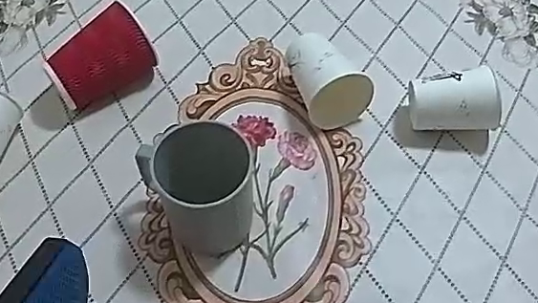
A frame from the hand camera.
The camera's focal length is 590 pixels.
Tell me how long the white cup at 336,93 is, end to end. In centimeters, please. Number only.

10.5

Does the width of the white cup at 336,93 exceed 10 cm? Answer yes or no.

No.

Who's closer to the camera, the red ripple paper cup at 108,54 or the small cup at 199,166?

small cup

